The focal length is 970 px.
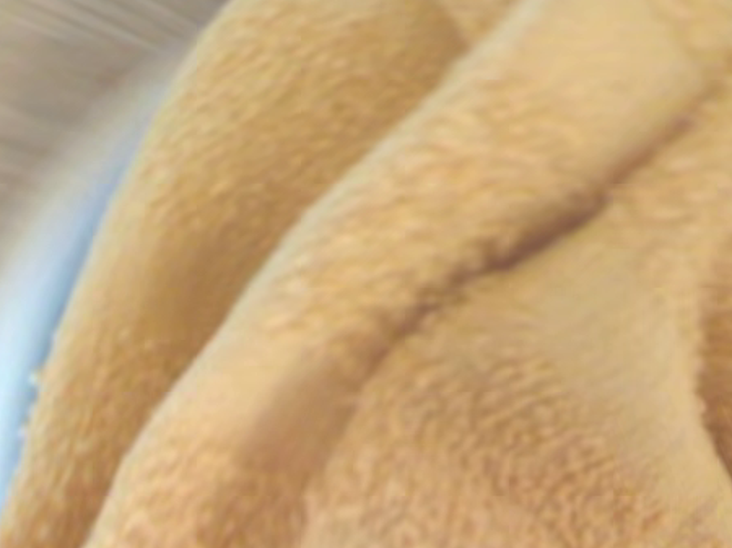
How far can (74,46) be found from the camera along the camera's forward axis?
6.90 inches

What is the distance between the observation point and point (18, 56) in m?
0.17

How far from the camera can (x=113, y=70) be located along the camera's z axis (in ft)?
0.57

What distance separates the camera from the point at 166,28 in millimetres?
175

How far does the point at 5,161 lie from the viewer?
0.575 feet

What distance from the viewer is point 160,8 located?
17.5 centimetres
